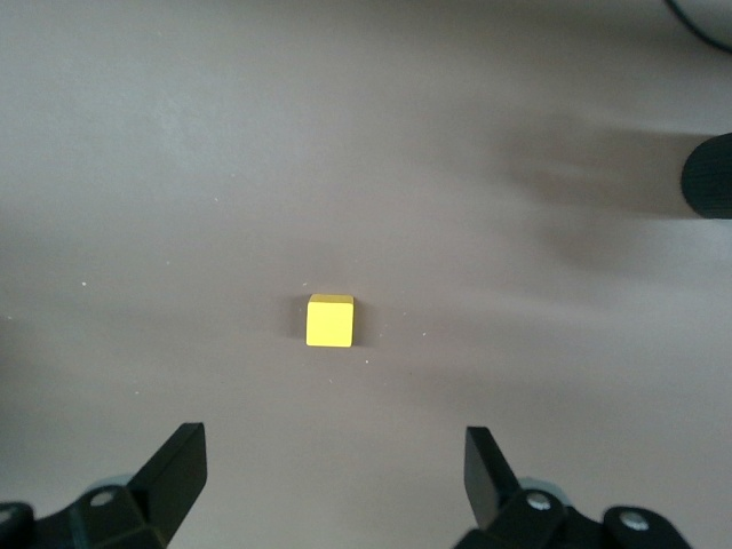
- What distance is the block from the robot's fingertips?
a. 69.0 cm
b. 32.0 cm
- b.
